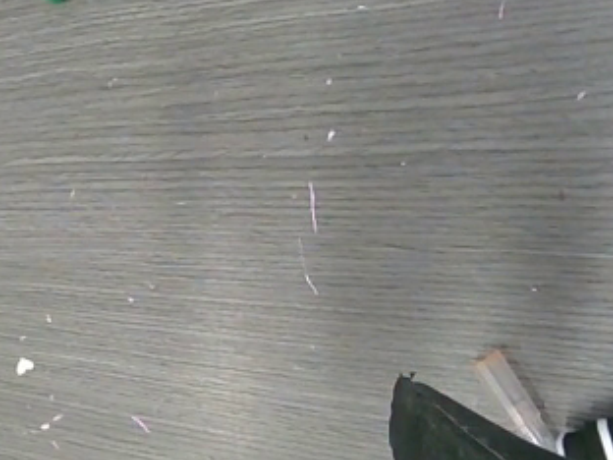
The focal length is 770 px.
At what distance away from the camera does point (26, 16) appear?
12.46 inches

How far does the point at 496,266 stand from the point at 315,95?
0.268 feet

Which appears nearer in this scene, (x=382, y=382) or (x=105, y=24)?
(x=382, y=382)

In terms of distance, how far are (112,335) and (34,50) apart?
123 mm

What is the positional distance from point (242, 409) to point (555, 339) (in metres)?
0.111

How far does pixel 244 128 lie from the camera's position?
280mm

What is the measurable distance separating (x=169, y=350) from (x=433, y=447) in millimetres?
188

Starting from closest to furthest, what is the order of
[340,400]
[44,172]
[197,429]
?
[340,400] → [197,429] → [44,172]

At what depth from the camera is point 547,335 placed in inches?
9.58

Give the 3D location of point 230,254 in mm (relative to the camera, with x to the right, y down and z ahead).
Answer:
(-28, 9, 284)

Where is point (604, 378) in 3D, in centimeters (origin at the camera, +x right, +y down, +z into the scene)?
(8.6, 4.4, 23.8)

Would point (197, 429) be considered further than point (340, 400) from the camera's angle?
Yes

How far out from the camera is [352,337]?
0.267 meters

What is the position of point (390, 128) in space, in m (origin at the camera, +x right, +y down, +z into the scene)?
(0.026, -0.032, 0.260)

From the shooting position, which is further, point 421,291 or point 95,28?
point 95,28

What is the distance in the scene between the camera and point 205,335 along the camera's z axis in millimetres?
289

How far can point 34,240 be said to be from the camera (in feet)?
1.050

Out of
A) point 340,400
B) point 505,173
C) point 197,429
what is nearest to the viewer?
point 505,173

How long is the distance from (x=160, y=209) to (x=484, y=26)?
12.9 centimetres

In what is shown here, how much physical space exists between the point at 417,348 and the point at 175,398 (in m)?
0.098

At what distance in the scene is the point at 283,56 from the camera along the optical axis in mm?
273

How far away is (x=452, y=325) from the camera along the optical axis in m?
0.254

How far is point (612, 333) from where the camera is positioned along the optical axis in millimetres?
237
